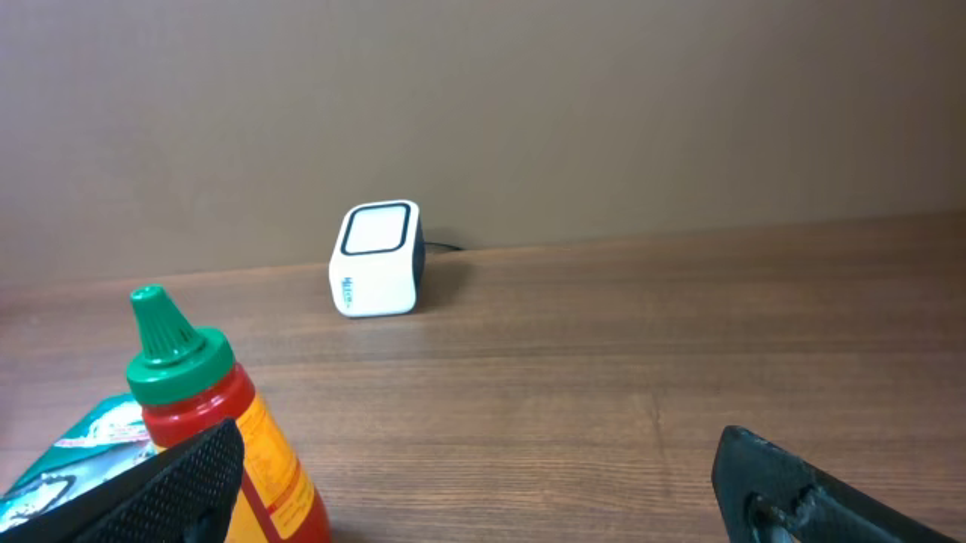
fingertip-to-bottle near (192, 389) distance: 6.7 inches
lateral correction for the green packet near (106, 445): left
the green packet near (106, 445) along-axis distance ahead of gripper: 8.0 inches
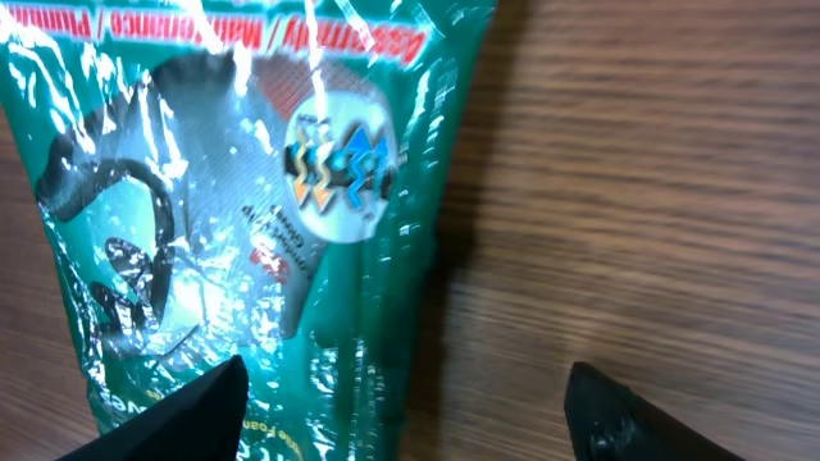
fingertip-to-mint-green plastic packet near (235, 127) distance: 2.8 inches
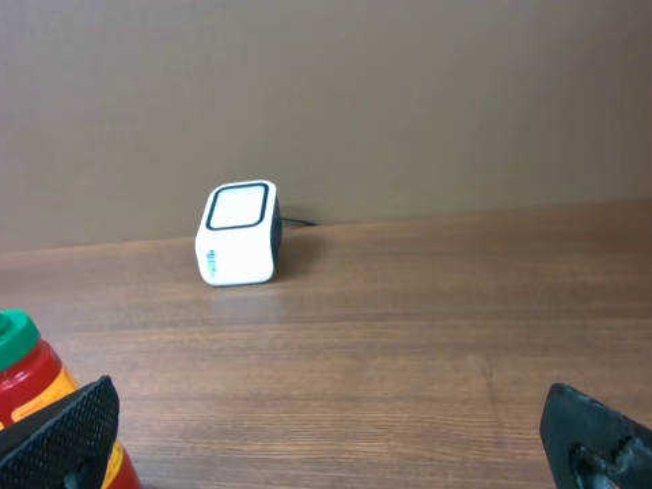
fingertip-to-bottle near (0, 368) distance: 6.8 inches
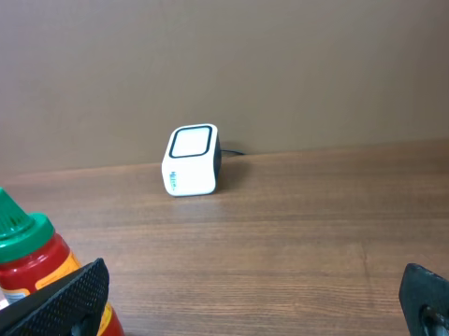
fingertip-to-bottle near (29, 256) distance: 6.9 inches
